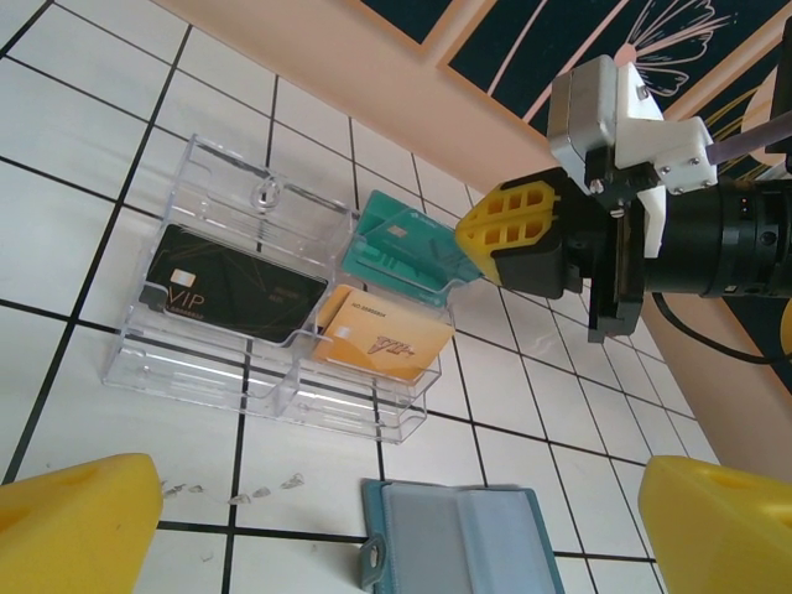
Operator: If the arms must not cross, with one working from the image's left and the other from its right, which object goes to the right arm, the black card at column 218, row 285 or the orange-tan card at column 375, row 334?
Robot: the orange-tan card
Operator: Which half of the frame is the worse place to drop a tool that must not touch the black card at column 218, row 285, right or left?
Robot: left
